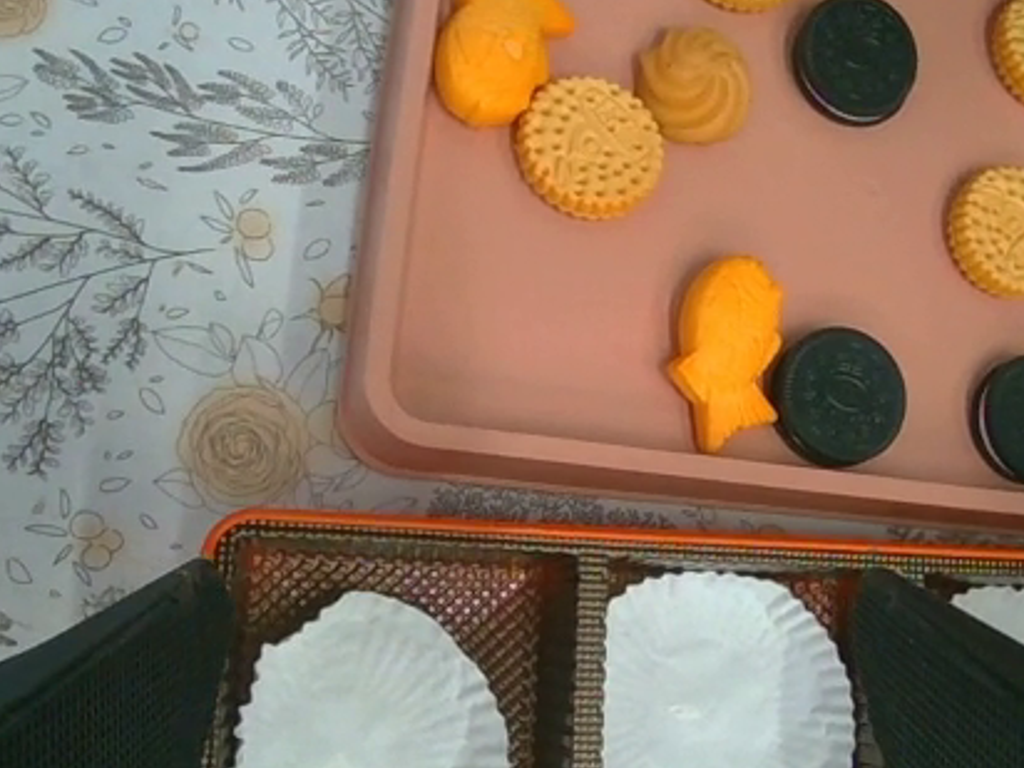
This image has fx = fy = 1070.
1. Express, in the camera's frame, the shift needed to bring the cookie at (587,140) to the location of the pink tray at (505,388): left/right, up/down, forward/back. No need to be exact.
Left 26 millimetres; down 80 millimetres; back 5 millimetres.
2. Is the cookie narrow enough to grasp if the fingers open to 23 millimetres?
No.
